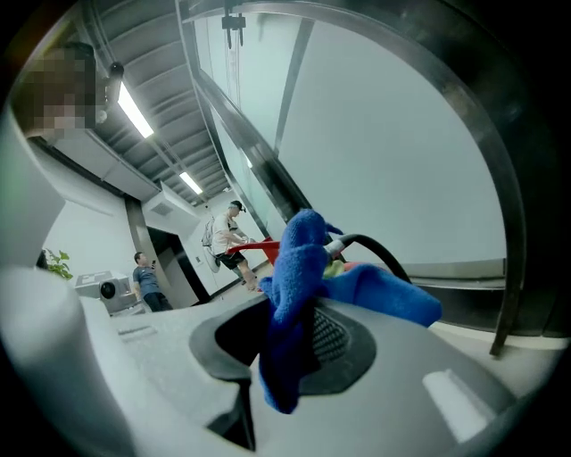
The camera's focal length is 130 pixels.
<question>How far is the point at (231, 133) from me, looking through this camera (mm)? Answer in JSON.</question>
<answer>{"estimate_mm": 778}</answer>
<question>At which pixel can you see the black hose, and how far away, in mm? Answer in JSON.</question>
<answer>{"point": [380, 253], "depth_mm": 137}</answer>
